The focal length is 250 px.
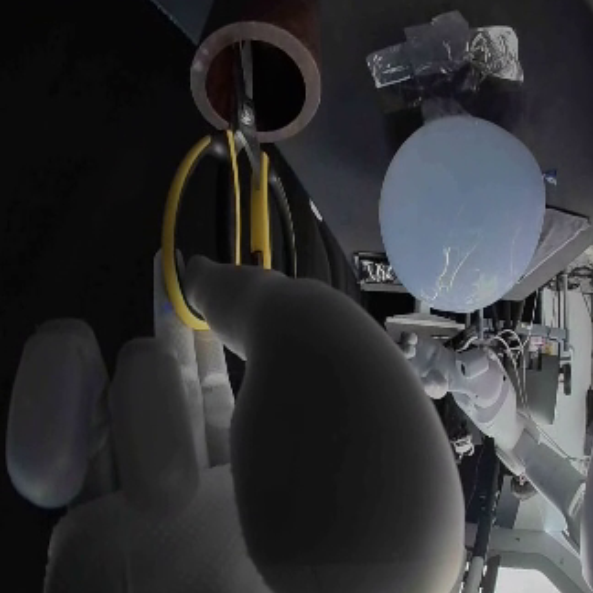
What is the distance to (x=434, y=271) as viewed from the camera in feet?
0.778

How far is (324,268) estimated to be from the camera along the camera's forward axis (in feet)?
4.550

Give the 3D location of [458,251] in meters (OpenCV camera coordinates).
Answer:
(0.156, -0.038, 0.215)

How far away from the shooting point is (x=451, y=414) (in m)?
2.049

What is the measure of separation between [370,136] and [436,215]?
0.154 meters

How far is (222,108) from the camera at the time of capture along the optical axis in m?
0.168

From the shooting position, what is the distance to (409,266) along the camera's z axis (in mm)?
257

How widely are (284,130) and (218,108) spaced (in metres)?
0.052

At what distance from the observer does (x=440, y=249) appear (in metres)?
0.225

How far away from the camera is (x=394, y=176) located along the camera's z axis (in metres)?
0.255

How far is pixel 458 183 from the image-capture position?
0.650 feet

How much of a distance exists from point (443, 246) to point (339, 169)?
218 millimetres

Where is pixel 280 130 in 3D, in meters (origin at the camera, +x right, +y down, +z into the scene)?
(-0.009, -0.105, 0.182)

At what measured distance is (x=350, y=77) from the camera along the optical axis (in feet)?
0.822

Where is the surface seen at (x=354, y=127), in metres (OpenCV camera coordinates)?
(0.082, -0.184, 0.312)
